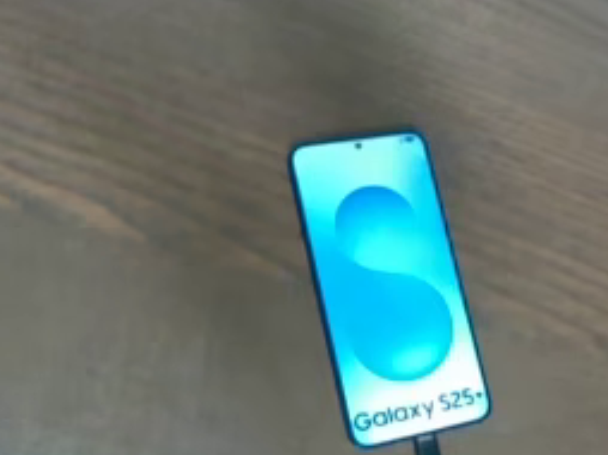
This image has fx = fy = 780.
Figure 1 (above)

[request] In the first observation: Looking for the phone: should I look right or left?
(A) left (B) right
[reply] (B) right
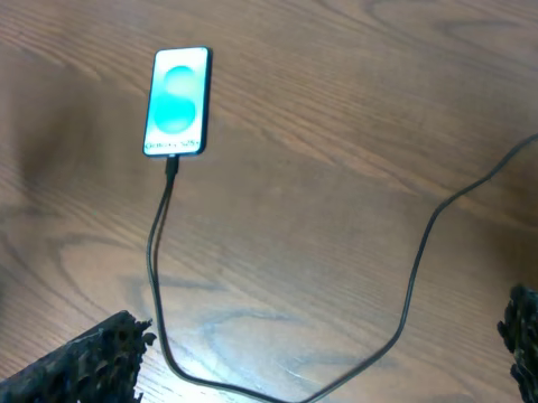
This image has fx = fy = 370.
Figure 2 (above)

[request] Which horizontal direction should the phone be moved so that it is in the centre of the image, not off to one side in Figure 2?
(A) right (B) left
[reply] (A) right
